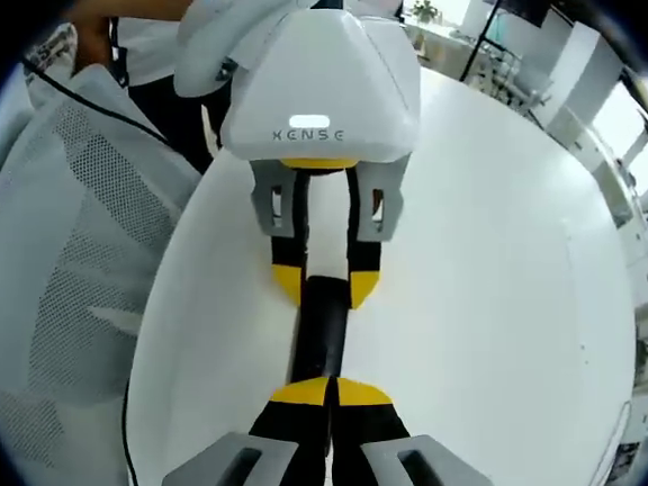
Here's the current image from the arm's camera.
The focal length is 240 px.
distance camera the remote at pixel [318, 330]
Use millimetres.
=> Roughly 179 millimetres.
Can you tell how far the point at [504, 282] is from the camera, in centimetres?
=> Roughly 22.0 centimetres.
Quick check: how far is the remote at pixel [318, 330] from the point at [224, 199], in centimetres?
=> Roughly 17.3 centimetres.
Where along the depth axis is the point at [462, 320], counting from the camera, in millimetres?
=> Roughly 200 millimetres.
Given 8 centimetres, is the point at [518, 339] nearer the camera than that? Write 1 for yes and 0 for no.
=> 0
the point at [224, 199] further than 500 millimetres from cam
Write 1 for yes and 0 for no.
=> 0
